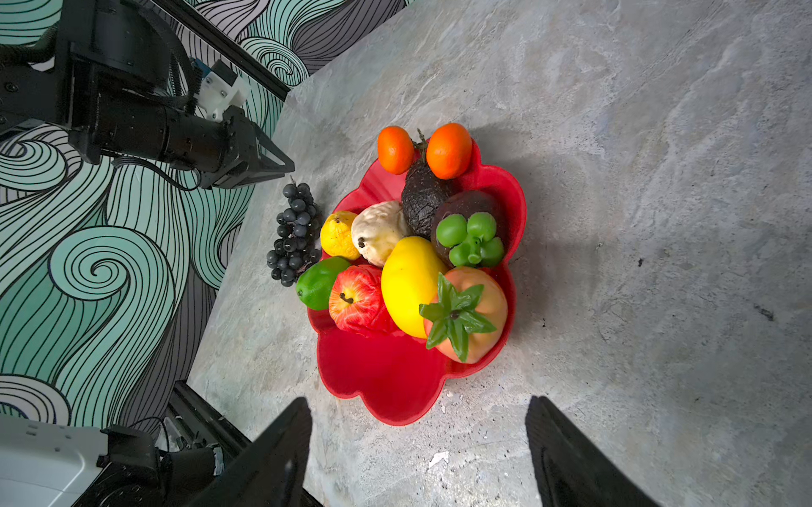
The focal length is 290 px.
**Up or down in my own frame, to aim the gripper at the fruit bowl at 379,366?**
In gripper coordinates, the vertical direction toward the fruit bowl at 379,366 is down.

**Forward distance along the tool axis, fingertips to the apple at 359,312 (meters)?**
Along where the gripper points, the separation between its tips and the apple at 359,312 is 0.148 meters.

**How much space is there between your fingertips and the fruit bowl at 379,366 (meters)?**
Measured at the fingertips, my distance to the fruit bowl at 379,366 is 0.192 meters.

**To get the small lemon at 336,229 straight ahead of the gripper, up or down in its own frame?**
In the gripper's own frame, the vertical direction toward the small lemon at 336,229 is down.

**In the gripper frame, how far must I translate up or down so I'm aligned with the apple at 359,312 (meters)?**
The gripper's vertical error to the apple at 359,312, expressed in its own frame, is 0.077 meters down.

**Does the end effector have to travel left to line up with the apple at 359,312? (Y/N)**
Y

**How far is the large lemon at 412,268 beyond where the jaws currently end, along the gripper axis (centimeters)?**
Depth-wise, along the approach, the large lemon at 412,268 lies in front of the fingers by 14.6 centimeters.

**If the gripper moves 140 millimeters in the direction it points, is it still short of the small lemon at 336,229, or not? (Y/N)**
Y

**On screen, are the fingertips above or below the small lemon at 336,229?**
In the picture, the fingertips are below the small lemon at 336,229.

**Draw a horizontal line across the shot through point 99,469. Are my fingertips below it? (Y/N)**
N.

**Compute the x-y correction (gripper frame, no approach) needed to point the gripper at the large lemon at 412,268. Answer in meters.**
In the tool frame, pointing the fingers straight at the large lemon at 412,268 calls for a shift of 0.002 meters to the left and 0.032 meters down.

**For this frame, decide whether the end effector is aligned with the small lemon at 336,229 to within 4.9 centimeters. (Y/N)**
N

